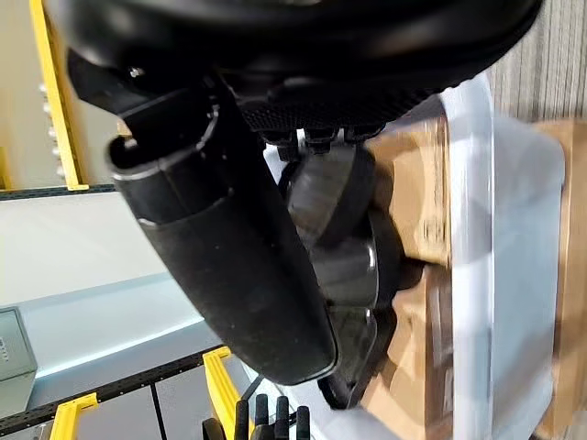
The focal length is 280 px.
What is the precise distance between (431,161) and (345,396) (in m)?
0.370

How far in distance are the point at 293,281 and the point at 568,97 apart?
2.368 ft

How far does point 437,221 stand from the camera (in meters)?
0.294

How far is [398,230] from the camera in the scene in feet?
1.091

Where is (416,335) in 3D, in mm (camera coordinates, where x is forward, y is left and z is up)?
(353, -158, -136)

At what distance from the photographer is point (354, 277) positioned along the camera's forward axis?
1.148ft

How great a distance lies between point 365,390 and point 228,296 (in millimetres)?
444

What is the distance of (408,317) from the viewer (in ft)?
1.182

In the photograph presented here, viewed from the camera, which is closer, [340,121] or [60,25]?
[60,25]

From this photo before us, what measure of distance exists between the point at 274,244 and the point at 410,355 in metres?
0.375

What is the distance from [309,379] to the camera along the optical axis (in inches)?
3.50

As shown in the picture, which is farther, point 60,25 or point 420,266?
point 420,266

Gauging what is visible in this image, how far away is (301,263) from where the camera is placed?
0.239 ft

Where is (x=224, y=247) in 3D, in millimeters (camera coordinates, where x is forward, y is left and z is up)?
(62, 15, -4)

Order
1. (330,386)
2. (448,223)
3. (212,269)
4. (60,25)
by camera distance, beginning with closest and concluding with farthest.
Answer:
(60,25), (212,269), (448,223), (330,386)

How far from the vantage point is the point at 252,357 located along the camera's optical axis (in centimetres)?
7.9

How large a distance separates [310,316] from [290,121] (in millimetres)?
52

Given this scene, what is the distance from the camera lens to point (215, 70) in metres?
0.052

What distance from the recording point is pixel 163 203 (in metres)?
0.056

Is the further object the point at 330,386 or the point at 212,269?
the point at 330,386

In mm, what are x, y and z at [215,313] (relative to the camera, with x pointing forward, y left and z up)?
(71, 20, -22)

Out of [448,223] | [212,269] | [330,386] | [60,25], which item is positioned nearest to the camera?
[60,25]

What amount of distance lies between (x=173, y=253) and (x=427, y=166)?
29.7cm
